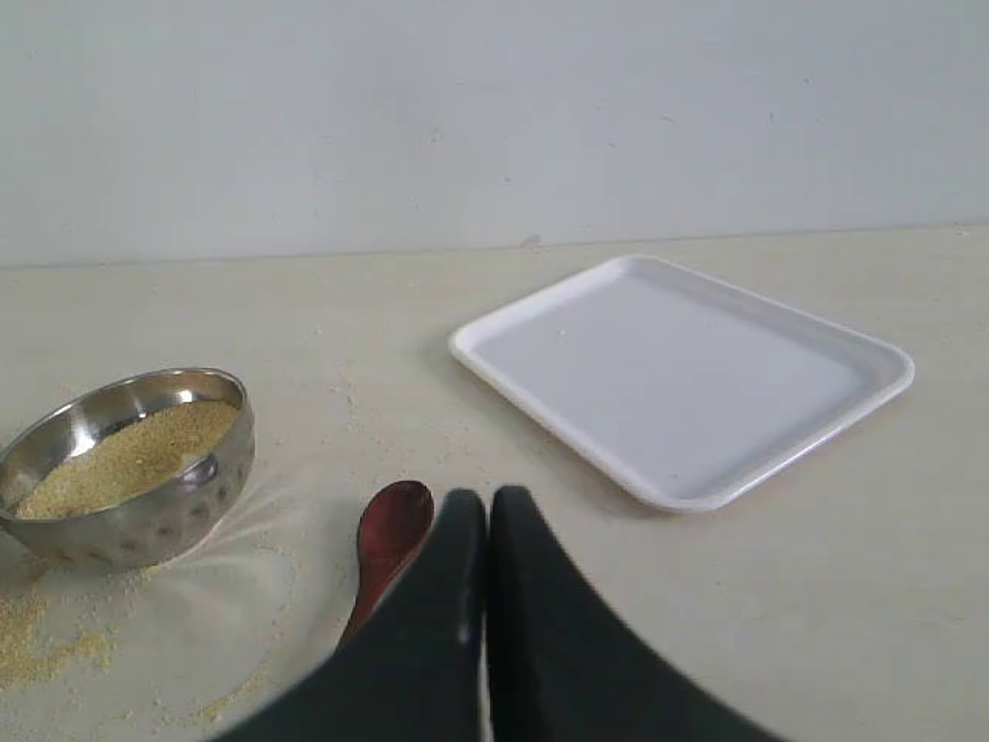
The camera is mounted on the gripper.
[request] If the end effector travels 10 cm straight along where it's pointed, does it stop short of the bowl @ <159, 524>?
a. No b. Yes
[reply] b
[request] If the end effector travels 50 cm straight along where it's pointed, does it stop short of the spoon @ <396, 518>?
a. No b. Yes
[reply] a
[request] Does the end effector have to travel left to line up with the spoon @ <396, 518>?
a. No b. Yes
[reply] b
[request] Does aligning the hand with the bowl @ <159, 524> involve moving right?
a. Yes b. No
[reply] b
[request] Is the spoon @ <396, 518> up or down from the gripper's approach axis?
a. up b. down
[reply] b
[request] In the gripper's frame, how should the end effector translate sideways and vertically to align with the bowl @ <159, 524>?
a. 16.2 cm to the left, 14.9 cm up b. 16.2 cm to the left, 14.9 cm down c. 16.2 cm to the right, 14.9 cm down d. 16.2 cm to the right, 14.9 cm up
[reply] b
